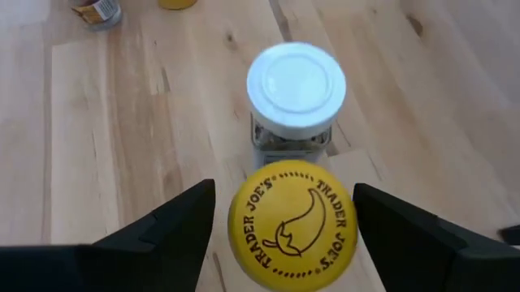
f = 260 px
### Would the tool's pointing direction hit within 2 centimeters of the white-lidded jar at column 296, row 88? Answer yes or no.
No

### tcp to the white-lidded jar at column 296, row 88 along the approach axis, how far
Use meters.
0.022 meters

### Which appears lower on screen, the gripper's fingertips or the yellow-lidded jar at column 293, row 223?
The yellow-lidded jar at column 293, row 223

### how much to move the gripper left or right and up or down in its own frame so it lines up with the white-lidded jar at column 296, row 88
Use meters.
Right by 0.005 meters; up by 0.040 meters

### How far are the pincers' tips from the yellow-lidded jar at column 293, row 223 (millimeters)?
17 millimeters

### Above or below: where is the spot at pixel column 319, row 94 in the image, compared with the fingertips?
Above

